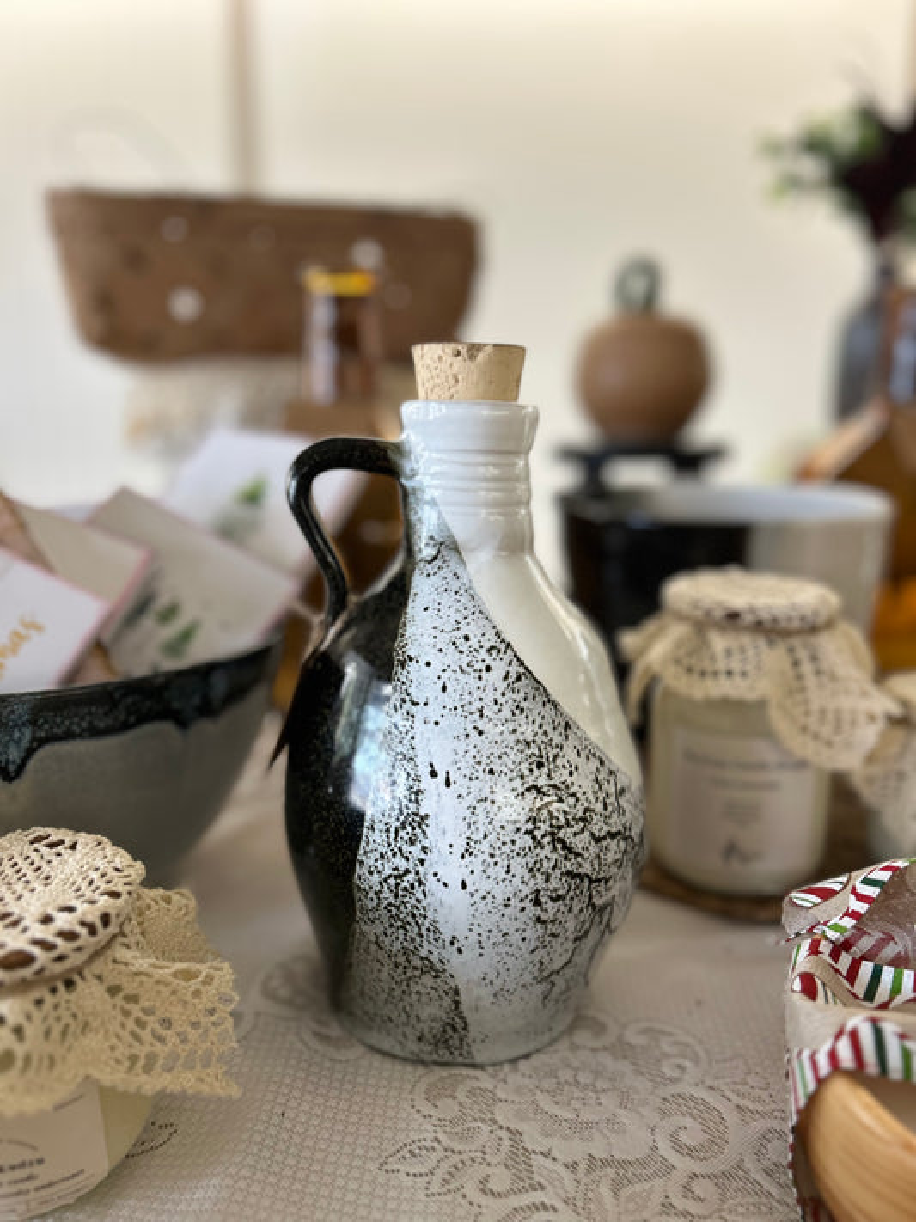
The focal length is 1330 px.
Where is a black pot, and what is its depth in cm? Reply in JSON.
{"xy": [715, 538], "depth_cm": 60.9}
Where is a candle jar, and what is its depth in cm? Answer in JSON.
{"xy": [748, 726], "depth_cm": 51.2}
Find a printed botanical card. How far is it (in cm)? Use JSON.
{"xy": [191, 590], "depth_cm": 53.4}
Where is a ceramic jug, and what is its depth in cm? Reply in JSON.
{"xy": [458, 758], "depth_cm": 41.3}
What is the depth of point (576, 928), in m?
0.426
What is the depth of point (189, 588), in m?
0.534
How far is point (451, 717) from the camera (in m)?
0.415
